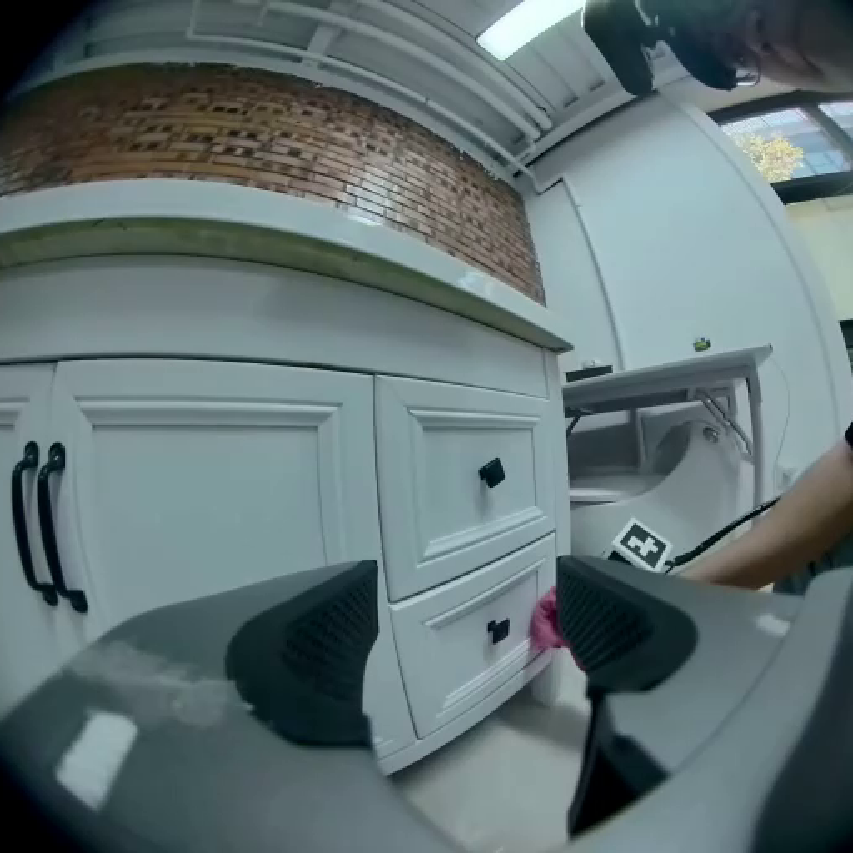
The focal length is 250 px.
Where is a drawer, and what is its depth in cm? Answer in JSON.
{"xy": [447, 522], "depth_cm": 27.0}
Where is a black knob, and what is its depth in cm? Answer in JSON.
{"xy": [492, 472], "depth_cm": 30.0}
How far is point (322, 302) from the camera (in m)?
0.201
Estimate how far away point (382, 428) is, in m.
0.230
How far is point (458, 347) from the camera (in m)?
0.301
